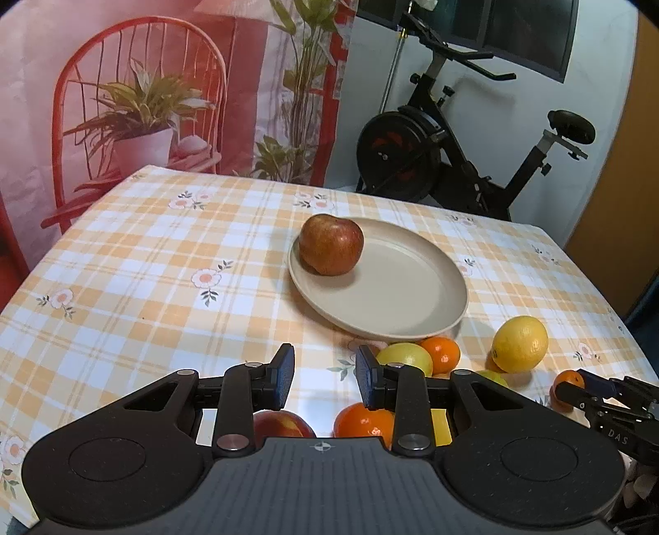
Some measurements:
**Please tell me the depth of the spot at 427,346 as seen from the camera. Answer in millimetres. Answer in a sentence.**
I'd say 242 mm.

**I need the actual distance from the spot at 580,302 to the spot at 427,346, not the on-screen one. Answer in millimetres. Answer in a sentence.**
It comes to 369 mm.

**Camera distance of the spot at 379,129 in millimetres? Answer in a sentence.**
I'd estimate 1377 mm.

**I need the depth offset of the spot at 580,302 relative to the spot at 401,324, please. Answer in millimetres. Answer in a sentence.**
I'd say 88 mm.

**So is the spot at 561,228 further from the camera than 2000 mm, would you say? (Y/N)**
N

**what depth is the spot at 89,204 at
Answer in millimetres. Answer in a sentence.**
That's 473 mm.

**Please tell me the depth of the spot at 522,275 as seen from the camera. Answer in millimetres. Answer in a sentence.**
It's 408 mm away.

